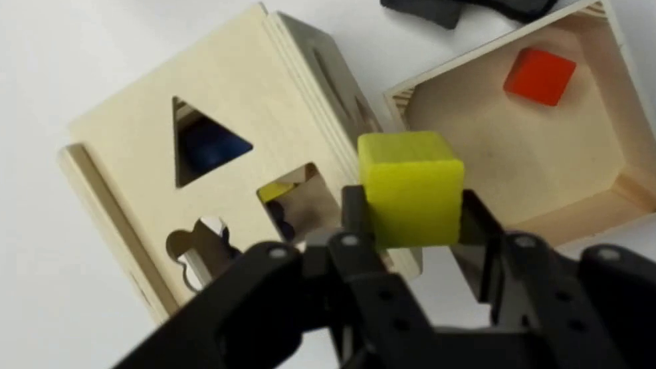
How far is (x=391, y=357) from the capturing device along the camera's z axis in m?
0.080

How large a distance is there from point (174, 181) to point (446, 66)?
0.167 m

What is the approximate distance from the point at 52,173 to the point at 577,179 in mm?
422

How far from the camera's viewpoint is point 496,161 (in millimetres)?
346

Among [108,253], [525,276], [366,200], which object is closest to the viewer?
[525,276]

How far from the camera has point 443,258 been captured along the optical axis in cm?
37.0

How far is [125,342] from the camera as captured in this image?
450 millimetres

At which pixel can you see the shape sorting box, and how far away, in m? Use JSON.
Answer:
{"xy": [241, 70], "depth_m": 0.234}

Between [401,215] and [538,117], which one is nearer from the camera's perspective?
[401,215]

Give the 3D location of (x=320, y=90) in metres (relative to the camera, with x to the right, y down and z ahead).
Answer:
(-0.004, -0.043, 0.220)

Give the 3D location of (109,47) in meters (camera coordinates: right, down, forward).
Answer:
(-0.176, -0.110, 0.385)

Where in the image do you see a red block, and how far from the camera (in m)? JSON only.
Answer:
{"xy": [541, 76], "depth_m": 0.300}

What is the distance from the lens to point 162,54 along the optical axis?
1.239ft

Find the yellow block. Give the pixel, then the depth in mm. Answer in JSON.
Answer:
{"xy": [414, 199], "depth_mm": 157}

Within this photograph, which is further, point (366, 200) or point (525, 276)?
point (366, 200)

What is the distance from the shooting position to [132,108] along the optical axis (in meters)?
0.248

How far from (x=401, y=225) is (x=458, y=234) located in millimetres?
19

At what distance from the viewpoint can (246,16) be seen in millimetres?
227

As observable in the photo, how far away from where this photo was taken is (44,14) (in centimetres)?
39.0

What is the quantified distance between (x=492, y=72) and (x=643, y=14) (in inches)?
3.79
